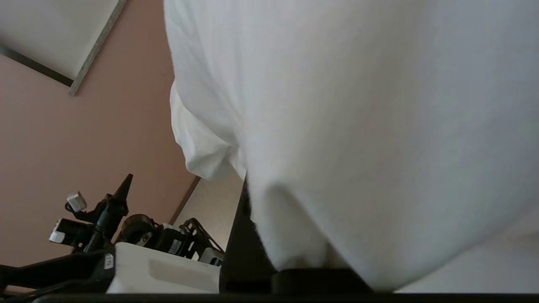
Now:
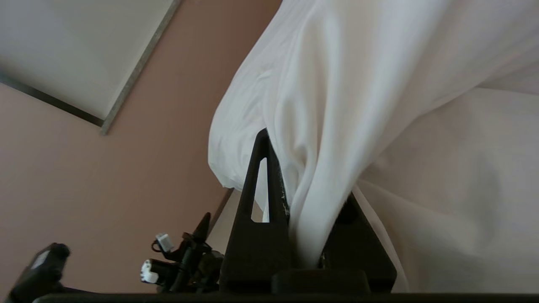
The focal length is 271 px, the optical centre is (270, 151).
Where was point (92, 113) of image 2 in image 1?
[61, 73]
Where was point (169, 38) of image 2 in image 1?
out of view
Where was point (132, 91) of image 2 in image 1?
[102, 51]
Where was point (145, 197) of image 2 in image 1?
[121, 160]
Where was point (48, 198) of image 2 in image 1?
[21, 157]
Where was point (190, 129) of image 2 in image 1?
[166, 93]
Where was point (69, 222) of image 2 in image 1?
[44, 181]
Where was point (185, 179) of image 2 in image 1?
[161, 145]
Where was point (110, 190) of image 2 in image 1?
[84, 152]
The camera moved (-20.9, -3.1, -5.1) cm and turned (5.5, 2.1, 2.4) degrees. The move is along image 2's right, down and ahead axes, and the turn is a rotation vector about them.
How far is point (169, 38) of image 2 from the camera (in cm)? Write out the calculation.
In image 1: out of view, so can't triangulate
Estimated depth ≈ 155.4 cm
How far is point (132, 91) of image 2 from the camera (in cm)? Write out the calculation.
In image 1: (102, 51)
Lens distortion: small
Without the rotation = (102, 51) rotated by (-5.5, -2.1, -2.4) degrees = (90, 85)
Shift in x = 90 - 132 = -42 px
Pixels from centre = 90 - 270 = -180 px
Depth = (focal length · move right - pixels from centre · move ahead) / shift = (271 · (-20.9) - (-180) · (-5.1)) / (-42) = (-5663.9 - 918) / (-42) = -6581.9 / (-42) = 156.7 cm
